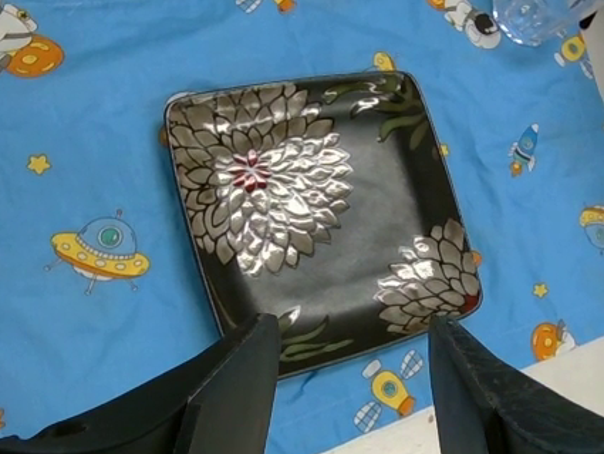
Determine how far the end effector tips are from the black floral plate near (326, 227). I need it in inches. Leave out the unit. 9.9
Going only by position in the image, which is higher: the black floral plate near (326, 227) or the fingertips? The black floral plate near (326, 227)
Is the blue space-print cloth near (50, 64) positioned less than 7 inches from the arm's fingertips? No
